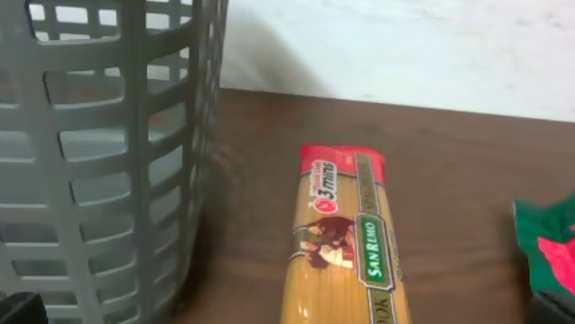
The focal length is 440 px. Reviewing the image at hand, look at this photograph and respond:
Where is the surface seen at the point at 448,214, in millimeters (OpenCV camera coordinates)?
(154, 51, 412)

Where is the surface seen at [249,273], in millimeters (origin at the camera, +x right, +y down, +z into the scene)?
(-29, 85, 328)

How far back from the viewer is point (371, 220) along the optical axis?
1.145ft

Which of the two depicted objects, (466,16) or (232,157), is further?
(466,16)

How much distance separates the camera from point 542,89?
59.8 centimetres

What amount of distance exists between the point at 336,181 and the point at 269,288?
4.60 inches

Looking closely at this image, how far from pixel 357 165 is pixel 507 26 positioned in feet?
1.034

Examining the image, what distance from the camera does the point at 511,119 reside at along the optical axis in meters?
0.614

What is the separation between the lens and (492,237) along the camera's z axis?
388 mm

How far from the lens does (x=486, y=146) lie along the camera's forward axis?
1.758 ft

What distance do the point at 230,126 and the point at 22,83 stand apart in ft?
1.272

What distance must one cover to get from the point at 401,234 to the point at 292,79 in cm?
31.1

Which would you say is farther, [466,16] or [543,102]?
[543,102]

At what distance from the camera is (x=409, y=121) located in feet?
1.909

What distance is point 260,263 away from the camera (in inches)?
13.34

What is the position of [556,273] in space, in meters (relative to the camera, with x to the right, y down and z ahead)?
(0.193, 0.080, 0.305)

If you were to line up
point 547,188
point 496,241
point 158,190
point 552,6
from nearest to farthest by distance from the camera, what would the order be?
point 158,190, point 496,241, point 547,188, point 552,6

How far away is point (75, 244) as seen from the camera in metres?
0.189

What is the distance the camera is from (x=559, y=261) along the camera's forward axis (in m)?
0.318

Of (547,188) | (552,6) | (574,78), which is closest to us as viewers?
(547,188)

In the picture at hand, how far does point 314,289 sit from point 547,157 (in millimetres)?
395

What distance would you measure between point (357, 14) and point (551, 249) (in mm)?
366
